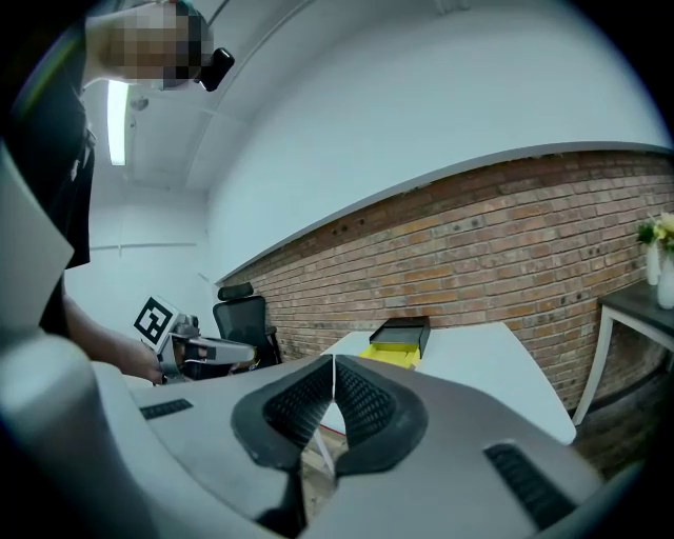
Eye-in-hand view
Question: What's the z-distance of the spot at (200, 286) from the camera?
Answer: Maybe 199.6cm.

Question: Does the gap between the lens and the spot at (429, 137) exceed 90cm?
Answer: no

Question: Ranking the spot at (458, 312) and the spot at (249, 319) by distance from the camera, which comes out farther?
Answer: The spot at (249, 319) is further.

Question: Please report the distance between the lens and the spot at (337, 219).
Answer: Its depth is about 94.5cm.

